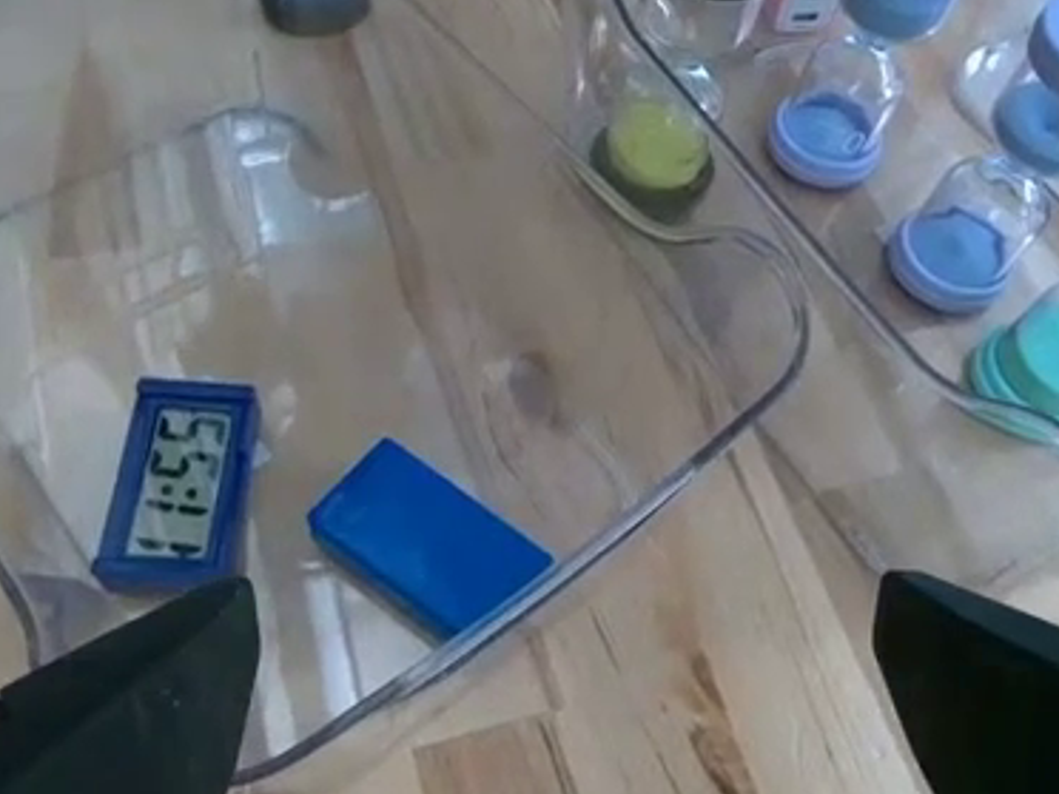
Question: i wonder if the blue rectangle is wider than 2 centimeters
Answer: Yes.

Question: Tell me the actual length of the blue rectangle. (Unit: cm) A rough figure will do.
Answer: 6

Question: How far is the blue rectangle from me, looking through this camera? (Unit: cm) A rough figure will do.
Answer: 25

